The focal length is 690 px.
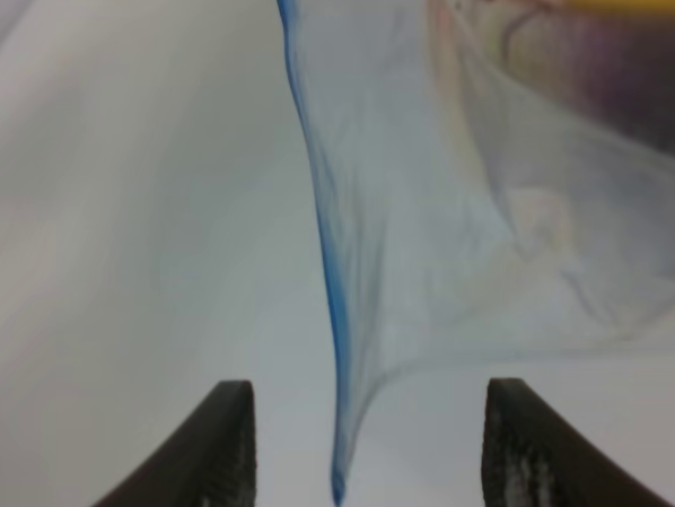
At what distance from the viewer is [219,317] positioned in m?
0.307

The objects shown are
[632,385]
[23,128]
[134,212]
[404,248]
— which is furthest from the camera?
[23,128]

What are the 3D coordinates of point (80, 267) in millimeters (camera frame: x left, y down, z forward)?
(143, 8, 388)

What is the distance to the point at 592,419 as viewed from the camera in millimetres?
198

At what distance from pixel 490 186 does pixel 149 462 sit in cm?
18.1

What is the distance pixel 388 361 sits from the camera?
9.65 inches

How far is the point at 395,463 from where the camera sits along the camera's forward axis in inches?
8.97

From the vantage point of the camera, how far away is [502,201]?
240mm

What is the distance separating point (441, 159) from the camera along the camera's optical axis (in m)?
0.262

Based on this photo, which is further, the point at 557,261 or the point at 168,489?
the point at 557,261

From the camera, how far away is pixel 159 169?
0.380m

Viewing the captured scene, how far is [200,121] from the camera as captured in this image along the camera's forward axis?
1.230ft

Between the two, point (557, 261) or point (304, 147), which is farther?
point (304, 147)

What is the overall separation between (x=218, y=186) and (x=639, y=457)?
0.228 m

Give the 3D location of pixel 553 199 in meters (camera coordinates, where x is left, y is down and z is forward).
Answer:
(-0.072, -0.018, 0.230)

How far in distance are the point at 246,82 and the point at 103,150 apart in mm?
117

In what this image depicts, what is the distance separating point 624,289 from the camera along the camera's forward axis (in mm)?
207

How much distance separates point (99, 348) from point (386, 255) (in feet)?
0.561

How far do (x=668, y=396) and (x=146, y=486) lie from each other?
0.504 ft

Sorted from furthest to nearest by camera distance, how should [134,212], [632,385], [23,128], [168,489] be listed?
1. [23,128]
2. [134,212]
3. [632,385]
4. [168,489]

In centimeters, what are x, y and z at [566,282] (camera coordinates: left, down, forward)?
(-7.3, 0.9, 21.8)

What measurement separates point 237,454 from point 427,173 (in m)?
0.171

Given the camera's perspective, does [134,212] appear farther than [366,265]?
Yes
